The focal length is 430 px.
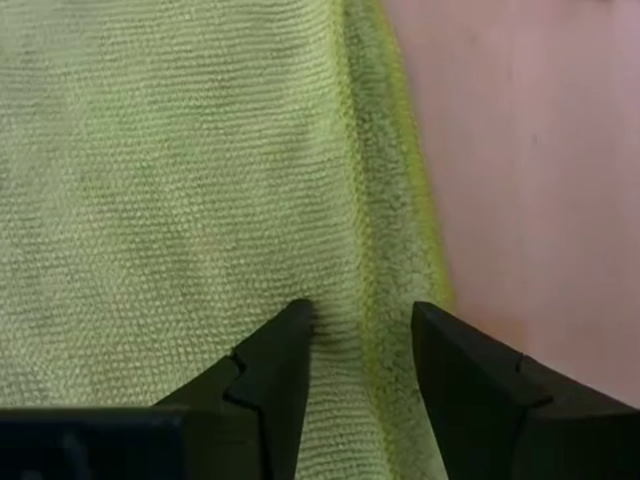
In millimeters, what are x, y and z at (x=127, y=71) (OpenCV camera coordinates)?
(-49, -43, 111)

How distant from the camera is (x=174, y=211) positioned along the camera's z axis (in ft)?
0.356

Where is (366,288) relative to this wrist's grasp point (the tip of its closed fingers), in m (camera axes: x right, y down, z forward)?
(0.001, -0.008, 0.001)

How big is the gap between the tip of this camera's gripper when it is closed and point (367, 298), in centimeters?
0.6

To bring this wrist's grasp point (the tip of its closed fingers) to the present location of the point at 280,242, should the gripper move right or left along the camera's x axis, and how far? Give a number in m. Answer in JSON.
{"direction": "left", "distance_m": 0.021}

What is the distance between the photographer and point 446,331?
0.085 meters

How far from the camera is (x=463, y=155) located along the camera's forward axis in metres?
0.116

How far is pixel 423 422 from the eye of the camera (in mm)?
109

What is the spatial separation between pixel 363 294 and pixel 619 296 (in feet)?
0.233

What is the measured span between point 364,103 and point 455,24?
35 millimetres

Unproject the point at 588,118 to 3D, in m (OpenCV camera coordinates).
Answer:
(0.075, -0.034, 0.120)

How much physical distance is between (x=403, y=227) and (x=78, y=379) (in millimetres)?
89

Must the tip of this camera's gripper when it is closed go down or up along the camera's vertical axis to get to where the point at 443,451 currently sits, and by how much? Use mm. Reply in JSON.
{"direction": "down", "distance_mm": 22}

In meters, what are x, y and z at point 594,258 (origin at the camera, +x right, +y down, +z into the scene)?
(0.075, 0.005, 0.117)

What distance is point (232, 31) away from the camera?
0.373ft

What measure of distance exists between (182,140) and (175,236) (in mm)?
25

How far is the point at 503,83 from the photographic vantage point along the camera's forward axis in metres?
0.119

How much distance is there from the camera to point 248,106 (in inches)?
4.45

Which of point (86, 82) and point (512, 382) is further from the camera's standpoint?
point (86, 82)

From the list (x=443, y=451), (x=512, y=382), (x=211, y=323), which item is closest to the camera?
(x=512, y=382)

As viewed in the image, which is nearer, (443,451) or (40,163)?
(443,451)

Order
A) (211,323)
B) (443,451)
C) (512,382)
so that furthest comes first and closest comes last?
(211,323), (443,451), (512,382)

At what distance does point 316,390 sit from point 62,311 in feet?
0.214

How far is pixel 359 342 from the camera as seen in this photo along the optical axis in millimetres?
109

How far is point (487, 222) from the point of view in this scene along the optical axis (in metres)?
0.115
